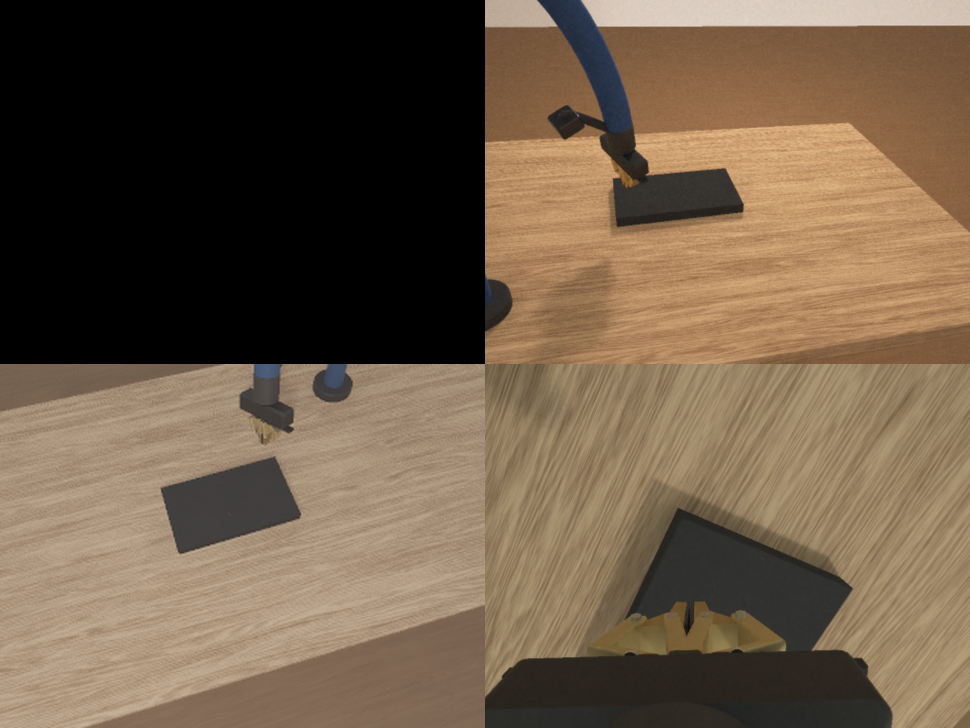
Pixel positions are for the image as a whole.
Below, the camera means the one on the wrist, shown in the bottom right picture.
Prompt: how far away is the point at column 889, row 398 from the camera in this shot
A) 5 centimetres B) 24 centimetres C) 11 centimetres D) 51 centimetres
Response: B

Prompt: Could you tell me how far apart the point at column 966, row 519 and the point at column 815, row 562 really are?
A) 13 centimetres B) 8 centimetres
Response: A

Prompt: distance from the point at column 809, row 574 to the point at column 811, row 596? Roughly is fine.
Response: 2 centimetres

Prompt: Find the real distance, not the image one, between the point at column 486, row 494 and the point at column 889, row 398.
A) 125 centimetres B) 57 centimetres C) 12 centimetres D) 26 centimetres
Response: D

